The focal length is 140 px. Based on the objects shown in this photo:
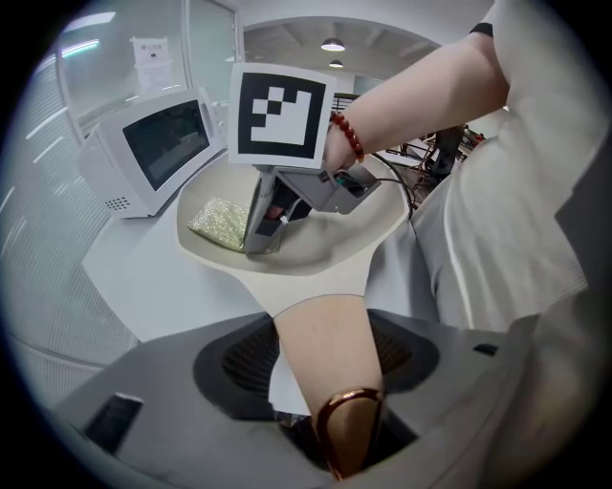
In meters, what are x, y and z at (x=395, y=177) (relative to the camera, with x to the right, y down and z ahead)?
(0.121, -0.095, 0.190)

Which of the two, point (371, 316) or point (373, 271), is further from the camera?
point (373, 271)

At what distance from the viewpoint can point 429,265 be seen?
19.0 centimetres

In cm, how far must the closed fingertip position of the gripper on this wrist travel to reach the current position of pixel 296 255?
9.9

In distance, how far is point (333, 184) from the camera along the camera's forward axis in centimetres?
12.1

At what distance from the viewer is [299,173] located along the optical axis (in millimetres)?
103

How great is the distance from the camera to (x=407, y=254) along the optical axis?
0.678ft

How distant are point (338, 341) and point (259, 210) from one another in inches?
5.02

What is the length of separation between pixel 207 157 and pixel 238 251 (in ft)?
1.45

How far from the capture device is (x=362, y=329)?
9.1 centimetres

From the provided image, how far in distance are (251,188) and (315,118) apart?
227 mm

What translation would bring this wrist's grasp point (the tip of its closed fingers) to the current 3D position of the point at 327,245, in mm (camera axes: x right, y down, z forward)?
(11, -45, 97)

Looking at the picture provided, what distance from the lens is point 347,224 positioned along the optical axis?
0.23 meters

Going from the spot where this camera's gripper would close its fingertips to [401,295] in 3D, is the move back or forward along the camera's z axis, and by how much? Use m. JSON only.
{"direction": "forward", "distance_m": 0.057}

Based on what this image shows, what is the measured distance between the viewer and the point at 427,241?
200mm

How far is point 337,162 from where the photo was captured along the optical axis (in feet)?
0.41

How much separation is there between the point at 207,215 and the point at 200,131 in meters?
0.40

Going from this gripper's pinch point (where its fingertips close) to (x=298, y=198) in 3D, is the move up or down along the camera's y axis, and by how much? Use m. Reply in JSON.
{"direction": "up", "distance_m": 0.095}

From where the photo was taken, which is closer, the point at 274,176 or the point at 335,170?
the point at 274,176

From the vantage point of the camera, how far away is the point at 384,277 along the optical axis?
0.598 ft

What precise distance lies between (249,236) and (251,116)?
0.12 metres

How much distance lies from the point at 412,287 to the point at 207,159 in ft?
2.12

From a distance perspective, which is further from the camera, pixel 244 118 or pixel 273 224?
pixel 273 224

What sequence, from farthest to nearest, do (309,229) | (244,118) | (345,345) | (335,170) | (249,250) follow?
(309,229), (249,250), (335,170), (345,345), (244,118)

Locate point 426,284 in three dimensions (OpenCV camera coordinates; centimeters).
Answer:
(16.5, 6.6, 17.8)

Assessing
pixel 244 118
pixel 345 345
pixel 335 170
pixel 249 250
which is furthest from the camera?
pixel 249 250

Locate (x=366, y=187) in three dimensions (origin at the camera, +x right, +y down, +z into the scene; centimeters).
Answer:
(6.1, -6.2, 15.9)
